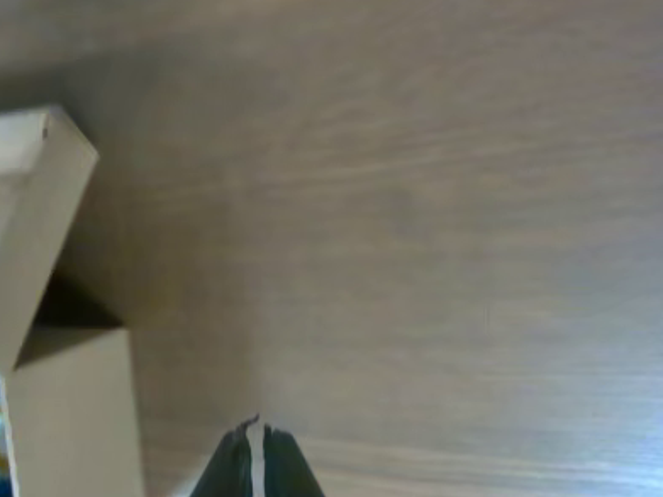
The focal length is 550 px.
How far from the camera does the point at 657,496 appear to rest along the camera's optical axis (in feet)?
0.871

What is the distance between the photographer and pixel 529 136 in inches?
10.34

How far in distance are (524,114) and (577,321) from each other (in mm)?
97

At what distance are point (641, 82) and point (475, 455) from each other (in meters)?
0.187

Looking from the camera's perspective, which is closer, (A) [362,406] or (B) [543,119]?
(B) [543,119]

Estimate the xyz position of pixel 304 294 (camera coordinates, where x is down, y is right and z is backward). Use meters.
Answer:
(0.025, -0.016, -0.302)

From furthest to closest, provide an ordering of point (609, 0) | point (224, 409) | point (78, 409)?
1. point (224, 409)
2. point (78, 409)
3. point (609, 0)

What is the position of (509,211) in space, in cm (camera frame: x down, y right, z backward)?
(-1.7, 8.2, -26.9)

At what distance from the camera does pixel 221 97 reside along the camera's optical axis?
302mm

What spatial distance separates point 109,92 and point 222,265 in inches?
5.03

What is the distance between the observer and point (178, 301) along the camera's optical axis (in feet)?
1.064

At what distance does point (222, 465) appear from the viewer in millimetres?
75

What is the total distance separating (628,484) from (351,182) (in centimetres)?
19.0

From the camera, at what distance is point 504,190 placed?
0.268 m

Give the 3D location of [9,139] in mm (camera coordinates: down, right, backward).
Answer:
(-66, -194, -310)

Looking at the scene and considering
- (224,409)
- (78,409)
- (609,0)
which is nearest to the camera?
(609,0)

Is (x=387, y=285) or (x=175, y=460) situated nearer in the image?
(x=387, y=285)

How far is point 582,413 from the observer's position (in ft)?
0.887

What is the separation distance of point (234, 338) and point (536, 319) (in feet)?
0.524

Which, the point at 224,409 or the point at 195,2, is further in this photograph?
the point at 224,409

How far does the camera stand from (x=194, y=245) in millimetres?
317

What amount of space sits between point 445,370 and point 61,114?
0.267m

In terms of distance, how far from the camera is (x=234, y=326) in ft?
1.036
